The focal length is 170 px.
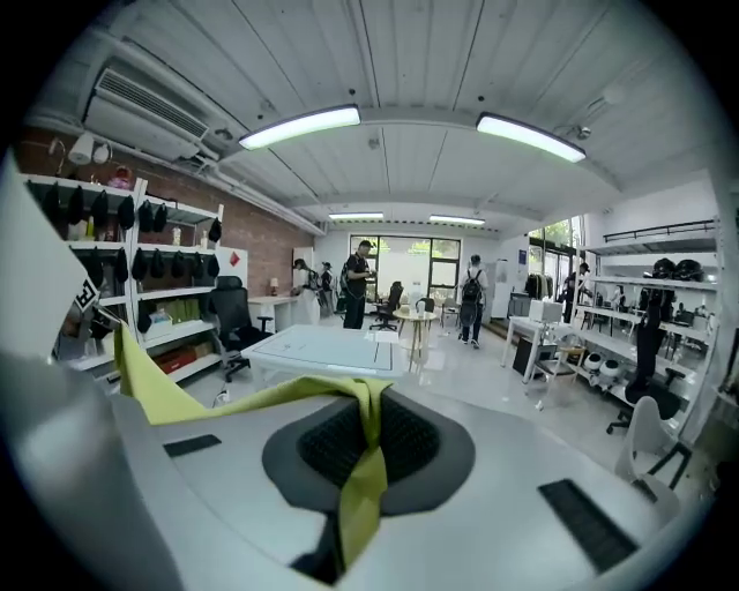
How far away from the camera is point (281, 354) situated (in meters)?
0.94

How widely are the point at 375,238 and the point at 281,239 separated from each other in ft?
11.08

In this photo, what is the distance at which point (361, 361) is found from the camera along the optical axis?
3.106 feet

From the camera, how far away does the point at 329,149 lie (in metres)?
2.44

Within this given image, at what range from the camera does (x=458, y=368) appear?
9.429 feet

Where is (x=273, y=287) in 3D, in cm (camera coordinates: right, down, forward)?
(-266.5, -28.7, 449.9)

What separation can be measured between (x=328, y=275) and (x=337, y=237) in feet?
5.19

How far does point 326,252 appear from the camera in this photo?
6741mm

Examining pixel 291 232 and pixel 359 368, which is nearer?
pixel 359 368

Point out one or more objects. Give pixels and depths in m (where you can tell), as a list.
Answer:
- cloth (166, 395)
- white table (318, 345): 1.143 m

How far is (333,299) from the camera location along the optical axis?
22.020 ft

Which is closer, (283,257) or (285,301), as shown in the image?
(285,301)

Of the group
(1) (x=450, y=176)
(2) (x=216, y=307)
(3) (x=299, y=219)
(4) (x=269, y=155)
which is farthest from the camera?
(3) (x=299, y=219)

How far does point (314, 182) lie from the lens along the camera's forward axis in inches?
141.84

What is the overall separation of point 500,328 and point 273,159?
7664 mm

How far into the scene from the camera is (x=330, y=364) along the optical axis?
0.90 metres

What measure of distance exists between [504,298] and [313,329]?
23.206ft

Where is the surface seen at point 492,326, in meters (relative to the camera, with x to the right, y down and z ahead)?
(4.369, 0.989, 5.547)
